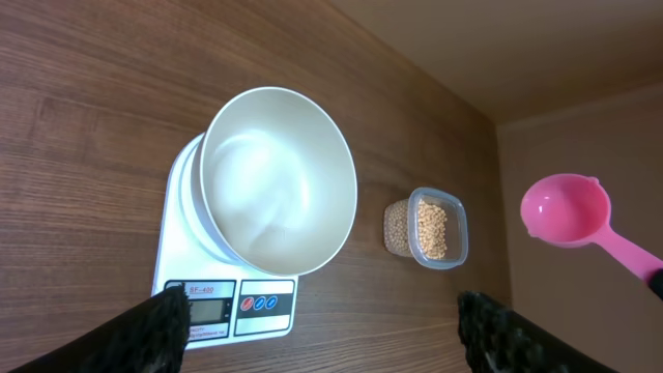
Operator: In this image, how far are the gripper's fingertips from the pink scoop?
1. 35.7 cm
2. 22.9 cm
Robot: 1
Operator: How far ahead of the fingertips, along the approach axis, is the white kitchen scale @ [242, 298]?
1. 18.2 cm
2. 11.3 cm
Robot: 1
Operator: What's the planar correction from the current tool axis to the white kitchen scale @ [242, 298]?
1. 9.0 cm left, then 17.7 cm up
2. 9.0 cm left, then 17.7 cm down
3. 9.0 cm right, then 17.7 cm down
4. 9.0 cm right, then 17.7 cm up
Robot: 2
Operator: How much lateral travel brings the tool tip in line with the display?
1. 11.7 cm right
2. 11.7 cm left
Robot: 2
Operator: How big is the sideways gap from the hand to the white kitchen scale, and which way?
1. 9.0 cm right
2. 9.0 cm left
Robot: 2
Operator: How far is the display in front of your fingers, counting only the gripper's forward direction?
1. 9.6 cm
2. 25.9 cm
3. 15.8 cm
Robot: 3
